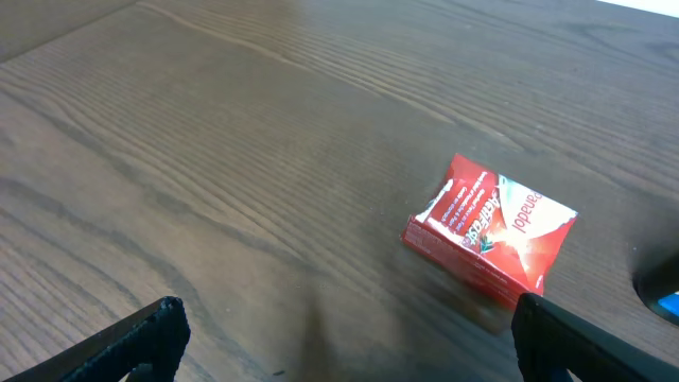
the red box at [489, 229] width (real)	0.075 m
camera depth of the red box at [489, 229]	0.203 m
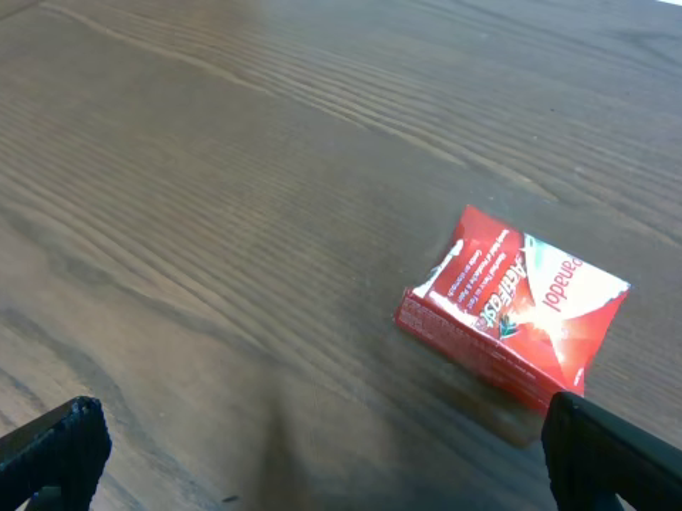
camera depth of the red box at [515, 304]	0.203 m
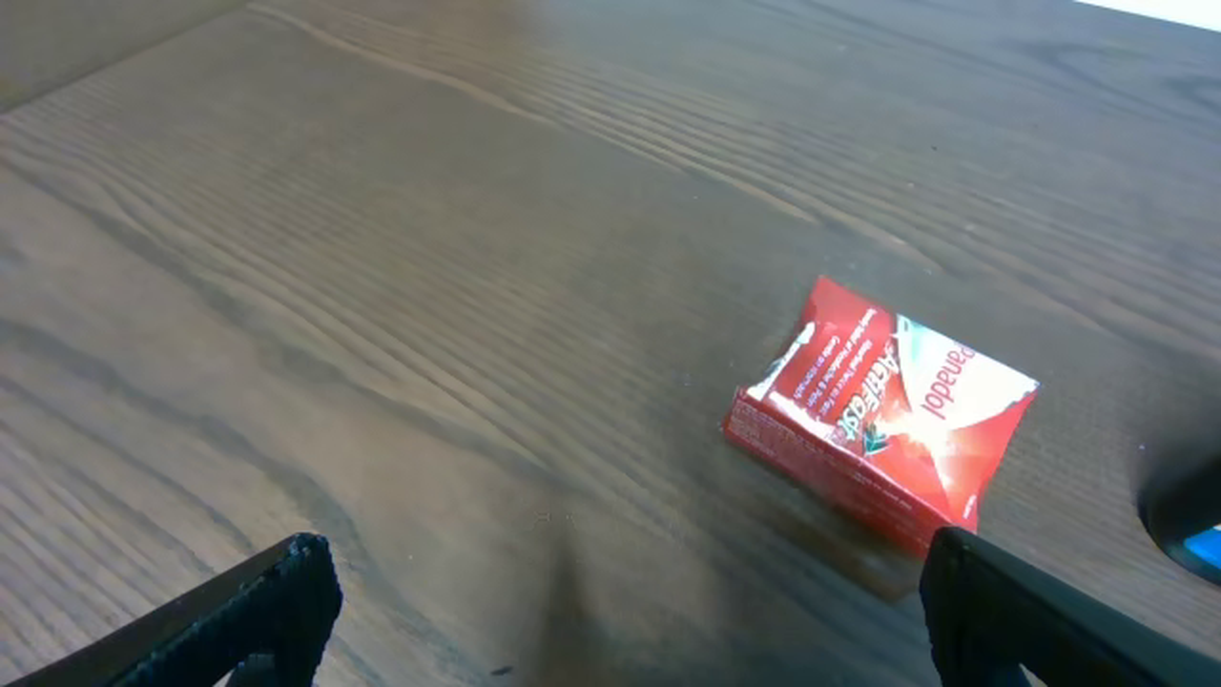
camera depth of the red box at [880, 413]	0.203 m
